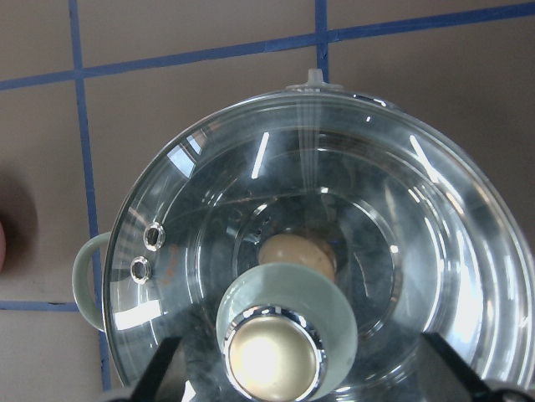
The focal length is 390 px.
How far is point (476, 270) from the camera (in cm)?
20.2
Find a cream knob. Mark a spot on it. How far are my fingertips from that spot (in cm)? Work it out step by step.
Where the fingertips would meet: pixel (298, 344), depth ≈ 16.0 cm
Cream knob: pixel (272, 359), depth ≈ 15.4 cm
Ahead = object depth − fingertip depth = 15.4 − 16.0 = -0.6 cm
Right of the fingertips ≈ -1.1 cm
Down from the fingertips ≈ 0.4 cm
Straight-line distance = √(ahead² + right² + down²) = √((-0.6)² + (-1.1)² + 0.4²) = 1.3 cm
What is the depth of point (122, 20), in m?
0.372
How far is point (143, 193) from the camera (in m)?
0.232
